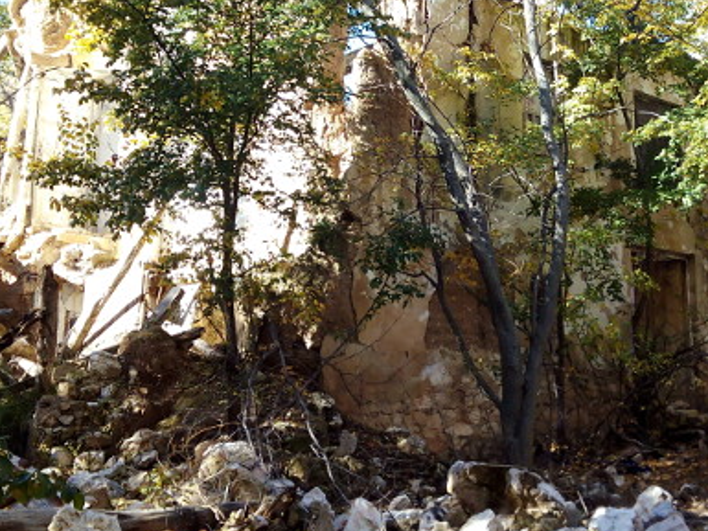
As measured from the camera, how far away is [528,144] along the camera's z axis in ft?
30.6

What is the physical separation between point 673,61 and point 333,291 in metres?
4.28

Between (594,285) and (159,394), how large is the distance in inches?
171

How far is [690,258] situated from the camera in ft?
40.2

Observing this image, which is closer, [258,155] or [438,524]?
[438,524]

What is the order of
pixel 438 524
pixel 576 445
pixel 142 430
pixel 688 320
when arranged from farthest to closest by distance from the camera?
pixel 688 320 > pixel 576 445 > pixel 142 430 > pixel 438 524

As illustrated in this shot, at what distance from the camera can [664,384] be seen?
11.0 m

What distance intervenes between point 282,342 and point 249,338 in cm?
29

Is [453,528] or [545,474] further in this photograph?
[545,474]

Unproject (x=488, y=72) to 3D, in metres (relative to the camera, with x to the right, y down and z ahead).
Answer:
(1.27, -1.83, 9.67)

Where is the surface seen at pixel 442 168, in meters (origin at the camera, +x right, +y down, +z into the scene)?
(0.77, -0.85, 8.95)

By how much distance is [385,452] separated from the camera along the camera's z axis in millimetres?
8764

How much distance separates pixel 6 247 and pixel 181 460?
4995mm

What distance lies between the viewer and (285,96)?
8.97 meters

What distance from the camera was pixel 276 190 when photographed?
891 cm

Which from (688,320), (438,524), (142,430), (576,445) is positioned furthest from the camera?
(688,320)

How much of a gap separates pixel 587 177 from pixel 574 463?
303cm

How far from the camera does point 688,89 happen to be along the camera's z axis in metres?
10.4

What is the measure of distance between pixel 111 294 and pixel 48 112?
422 cm

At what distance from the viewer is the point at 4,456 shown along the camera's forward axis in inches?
141

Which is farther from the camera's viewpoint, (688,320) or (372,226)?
(688,320)

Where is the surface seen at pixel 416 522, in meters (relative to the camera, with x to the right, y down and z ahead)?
(0.41, 1.62, 6.71)

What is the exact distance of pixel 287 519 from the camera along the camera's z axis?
710 centimetres
